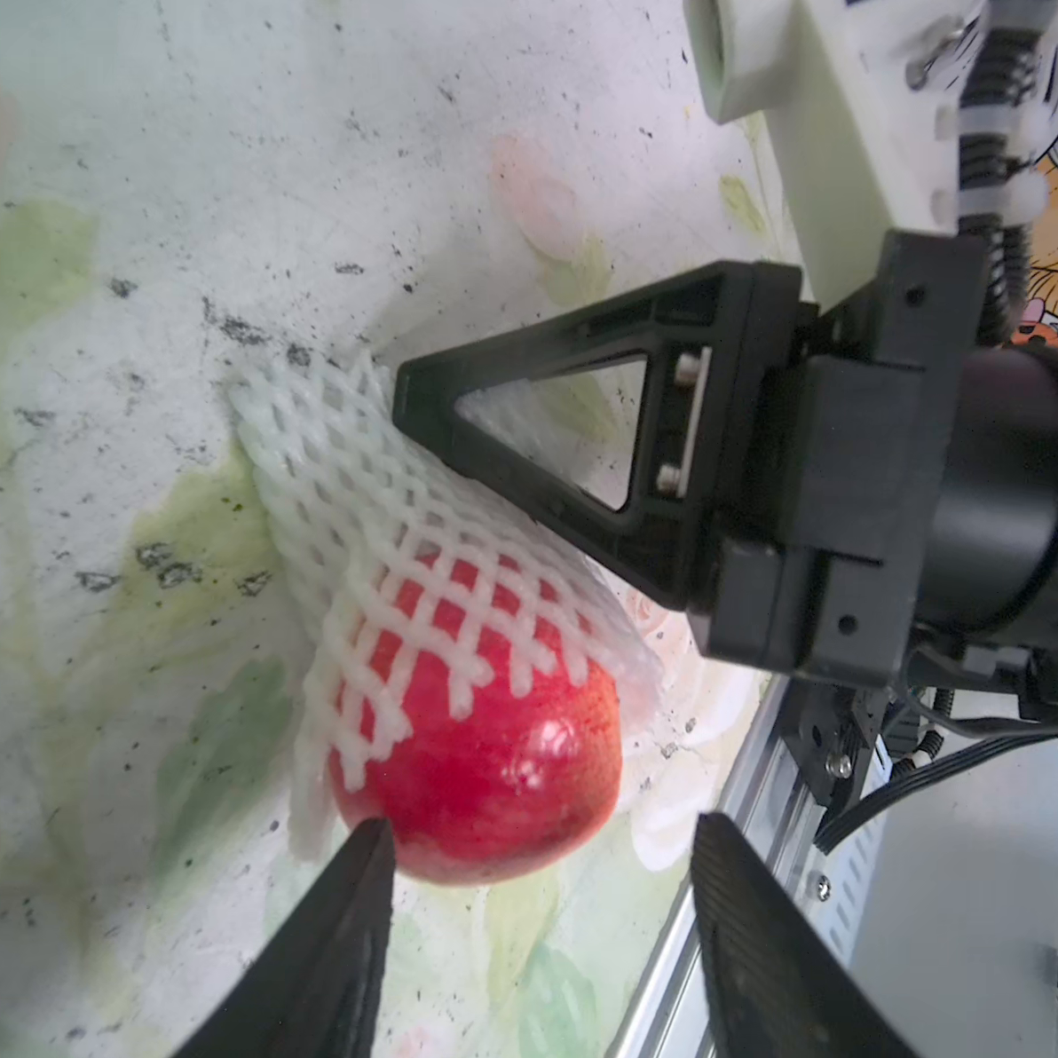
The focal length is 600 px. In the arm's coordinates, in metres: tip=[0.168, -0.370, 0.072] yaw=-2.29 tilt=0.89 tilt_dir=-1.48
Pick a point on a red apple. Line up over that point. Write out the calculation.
Red apple: at (490, 764)
Going straight down, the gripper lands at: (535, 845)
Offset right in the image ~ -0.008 m
Offset up in the image ~ 0.014 m
Image right, in the arm's axes = (cos(yaw), sin(yaw)) = (cos(-2.29), sin(-2.29)) = (-0.659, -0.752)
Image up, in the arm's axes = (-sin(yaw), cos(yaw)) = (0.752, -0.659)
Move = offset right * image right + offset up * image up = -0.008 * (-0.659, -0.752) + 0.014 * (0.752, -0.659) = (0.016, -0.003) m
Goal = tip + move = (0.168, -0.370) + (0.016, -0.003) = (0.184, -0.373) m
Length of the move = sqrt(0.016**2 + (-0.003)**2) = 0.016 m
Lined up to begin with (within 0.02 m)? 0.016 < 0.02, so yes
